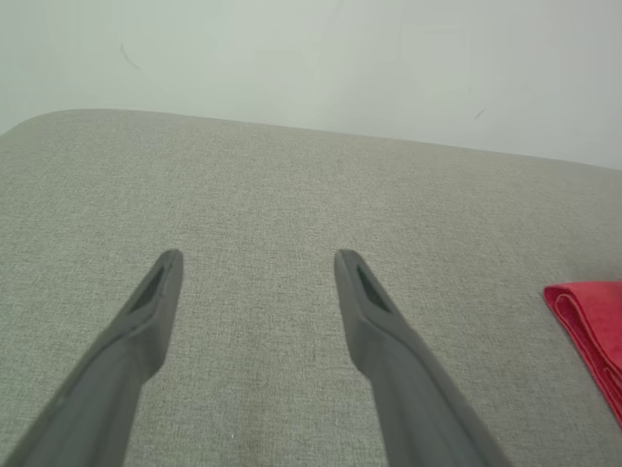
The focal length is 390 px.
Q: The spot at (486, 329) — depth in mm? Just the number.
A: 256
Q: From the camera, how far is the spot at (378, 122) in mm? Just the number.
A: 651
Q: Need to know if the spot at (292, 89) is further from the camera than the spot at (512, 138). Write 1 for yes and 0 for no.
A: 0
Q: If you measured from the camera, would the spot at (445, 30) or the spot at (223, 336) be closer?
A: spot at (223, 336)
Q: Estimate the real-world distance between the spot at (223, 336) and the spot at (489, 353). (in mm) Just the number.
A: 157
Q: How far apart are the spot at (378, 122) and the spot at (292, 89) in real space, point to point in mm? Just the number.
A: 154
Q: Give me the range from the camera to the spot at (489, 353). (in mm) Just the number.
A: 244
Q: Report the point-to-point distance between the spot at (486, 329) and the spot at (445, 30). (in mm) Just the number.
A: 479
